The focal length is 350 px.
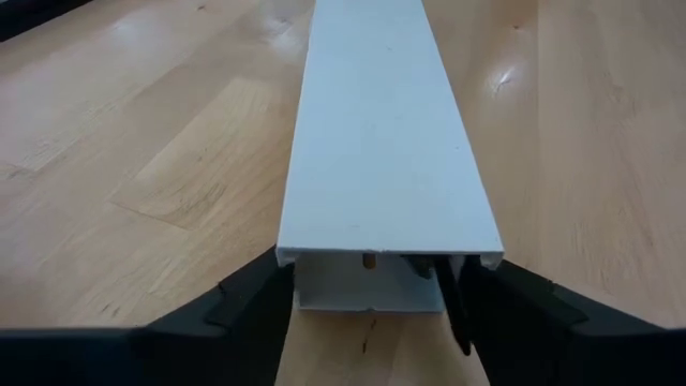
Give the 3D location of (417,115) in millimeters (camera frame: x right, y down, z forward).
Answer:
(23, -26, 112)

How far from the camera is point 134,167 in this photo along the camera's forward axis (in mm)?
157

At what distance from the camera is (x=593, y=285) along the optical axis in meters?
0.124

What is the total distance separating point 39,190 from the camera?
148 millimetres

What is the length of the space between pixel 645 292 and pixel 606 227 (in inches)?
1.10

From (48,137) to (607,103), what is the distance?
0.299 metres

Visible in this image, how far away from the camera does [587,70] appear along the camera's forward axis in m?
0.220

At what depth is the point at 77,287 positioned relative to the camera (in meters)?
0.120

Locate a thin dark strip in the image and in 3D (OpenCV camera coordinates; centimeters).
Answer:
[450,312], at (3.0, 3.3, 9.8)

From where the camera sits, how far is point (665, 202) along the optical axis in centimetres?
15.0

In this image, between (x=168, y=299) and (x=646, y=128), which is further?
(x=646, y=128)

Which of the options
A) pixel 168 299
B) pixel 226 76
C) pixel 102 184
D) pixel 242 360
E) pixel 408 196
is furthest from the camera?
pixel 226 76

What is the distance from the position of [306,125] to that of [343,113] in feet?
0.044

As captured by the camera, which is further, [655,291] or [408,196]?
[655,291]

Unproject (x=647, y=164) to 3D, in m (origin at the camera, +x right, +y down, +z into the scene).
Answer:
(0.146, -0.015, 0.165)

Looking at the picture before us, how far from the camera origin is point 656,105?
197 millimetres

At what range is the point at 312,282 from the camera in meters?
0.111

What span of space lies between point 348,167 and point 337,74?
0.048m
